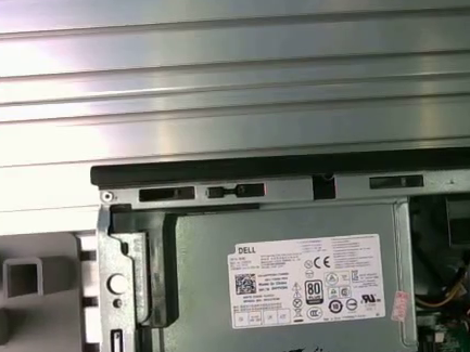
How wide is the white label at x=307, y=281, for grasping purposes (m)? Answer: Close to 0.042 m.
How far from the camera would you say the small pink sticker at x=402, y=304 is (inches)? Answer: 8.5 in from the camera.
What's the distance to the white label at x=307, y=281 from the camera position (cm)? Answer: 21.5 cm or so.
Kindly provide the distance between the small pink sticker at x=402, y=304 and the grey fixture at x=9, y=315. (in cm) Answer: About 32.7 cm, straight-line.
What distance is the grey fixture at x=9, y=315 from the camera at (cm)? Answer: About 35.9 cm from the camera.
